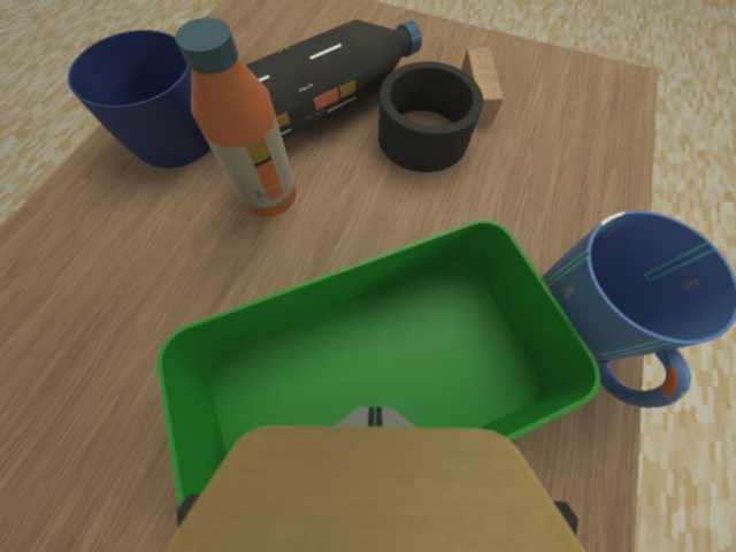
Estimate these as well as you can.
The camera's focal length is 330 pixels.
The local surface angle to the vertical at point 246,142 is 0°.
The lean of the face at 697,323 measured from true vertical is 0°.
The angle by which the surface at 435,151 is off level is 90°.
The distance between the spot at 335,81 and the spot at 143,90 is 0.195 meters.
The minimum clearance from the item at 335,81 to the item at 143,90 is 0.007 meters.
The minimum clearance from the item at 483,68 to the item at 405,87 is 0.008 meters.
